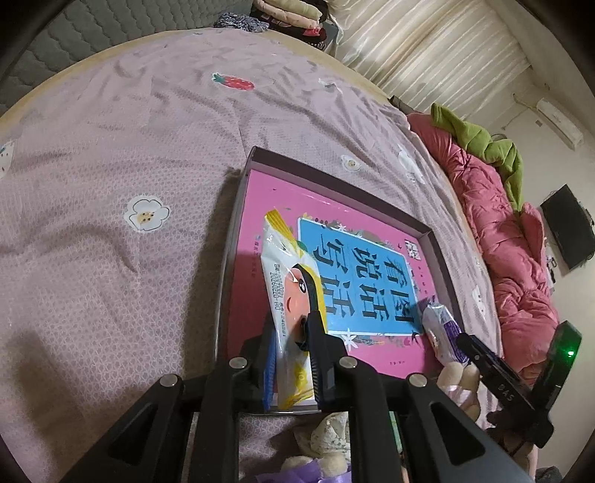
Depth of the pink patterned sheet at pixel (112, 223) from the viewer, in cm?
Looks like 12 centimetres.
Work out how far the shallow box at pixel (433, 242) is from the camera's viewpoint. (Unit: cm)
Looks like 32 centimetres.
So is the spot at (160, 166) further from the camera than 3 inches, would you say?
Yes
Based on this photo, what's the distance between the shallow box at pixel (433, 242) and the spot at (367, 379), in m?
Roughly 0.33 metres.
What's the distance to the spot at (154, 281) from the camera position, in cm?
Maybe 13 centimetres.
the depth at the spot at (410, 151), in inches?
The spot at (410, 151) sits about 22 inches away.
